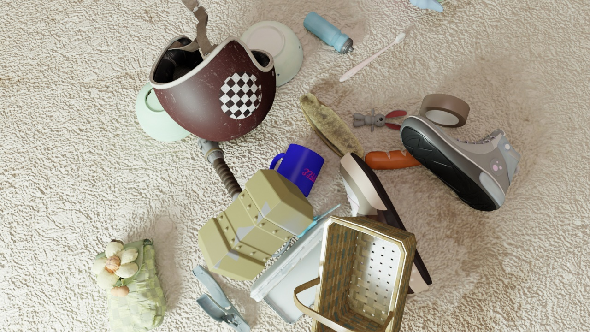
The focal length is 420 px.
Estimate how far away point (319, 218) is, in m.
0.816
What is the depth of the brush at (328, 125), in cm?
90.0
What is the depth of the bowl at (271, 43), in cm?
93.7
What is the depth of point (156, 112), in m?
0.887
